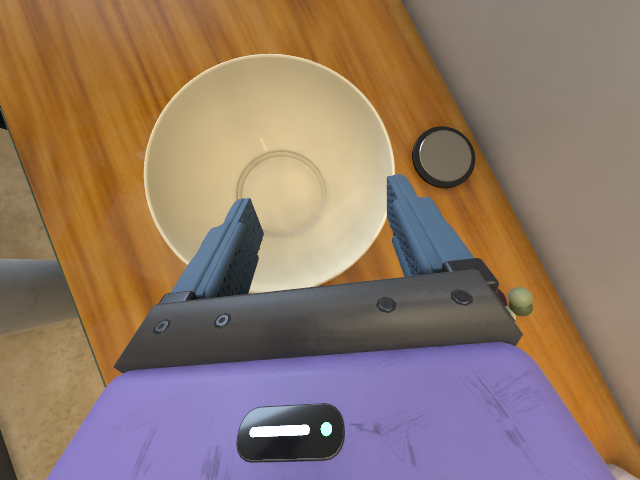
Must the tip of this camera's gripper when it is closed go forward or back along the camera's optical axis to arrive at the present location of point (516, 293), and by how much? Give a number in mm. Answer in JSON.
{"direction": "forward", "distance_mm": 130}

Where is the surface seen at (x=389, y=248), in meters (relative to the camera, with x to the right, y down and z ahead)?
(0.098, 0.012, 0.344)

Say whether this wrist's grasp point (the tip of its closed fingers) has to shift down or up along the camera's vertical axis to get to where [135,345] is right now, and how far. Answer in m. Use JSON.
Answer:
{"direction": "down", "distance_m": 0.048}

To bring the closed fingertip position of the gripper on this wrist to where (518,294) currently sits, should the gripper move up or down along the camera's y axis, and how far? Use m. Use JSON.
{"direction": "down", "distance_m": 0.083}

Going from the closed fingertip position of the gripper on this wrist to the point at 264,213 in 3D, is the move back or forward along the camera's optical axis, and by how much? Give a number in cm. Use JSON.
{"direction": "forward", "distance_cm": 18.0}

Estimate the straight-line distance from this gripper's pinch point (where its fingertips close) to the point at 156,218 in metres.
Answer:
0.176

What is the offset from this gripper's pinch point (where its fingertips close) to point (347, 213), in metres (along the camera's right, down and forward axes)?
(0.035, -0.013, 0.156)

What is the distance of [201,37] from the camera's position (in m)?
0.362

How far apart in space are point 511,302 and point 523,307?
0.045 feet

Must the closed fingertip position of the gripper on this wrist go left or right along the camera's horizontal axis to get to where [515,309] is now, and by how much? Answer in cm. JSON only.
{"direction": "right", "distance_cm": 23.2}

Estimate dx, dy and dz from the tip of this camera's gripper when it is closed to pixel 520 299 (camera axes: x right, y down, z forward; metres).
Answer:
(0.228, 0.088, 0.126)

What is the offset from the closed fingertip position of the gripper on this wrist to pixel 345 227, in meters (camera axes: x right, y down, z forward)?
(0.031, 0.005, 0.148)

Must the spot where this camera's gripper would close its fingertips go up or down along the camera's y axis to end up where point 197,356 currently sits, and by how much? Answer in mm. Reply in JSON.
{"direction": "down", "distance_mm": 48}

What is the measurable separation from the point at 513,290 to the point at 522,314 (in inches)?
1.22

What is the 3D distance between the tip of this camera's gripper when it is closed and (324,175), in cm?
19.3

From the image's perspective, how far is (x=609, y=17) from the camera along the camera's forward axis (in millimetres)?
201

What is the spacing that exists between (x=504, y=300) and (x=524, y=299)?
49mm

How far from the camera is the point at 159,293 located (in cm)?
32.1

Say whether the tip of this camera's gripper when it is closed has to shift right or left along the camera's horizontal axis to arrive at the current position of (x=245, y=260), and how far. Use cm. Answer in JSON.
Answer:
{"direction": "left", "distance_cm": 4.0}

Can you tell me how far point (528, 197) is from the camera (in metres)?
0.331
